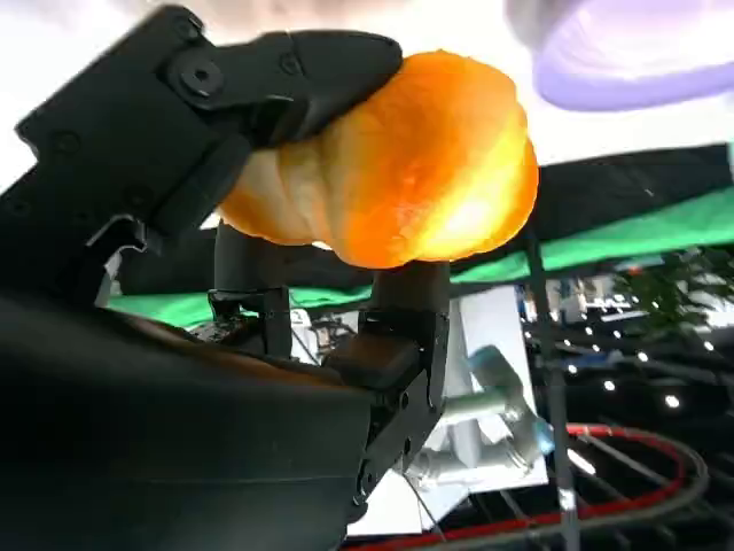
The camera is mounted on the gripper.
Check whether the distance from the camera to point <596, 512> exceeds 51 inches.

Yes

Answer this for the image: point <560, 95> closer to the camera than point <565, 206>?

Yes

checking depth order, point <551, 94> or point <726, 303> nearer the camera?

Point <551, 94> is in front.

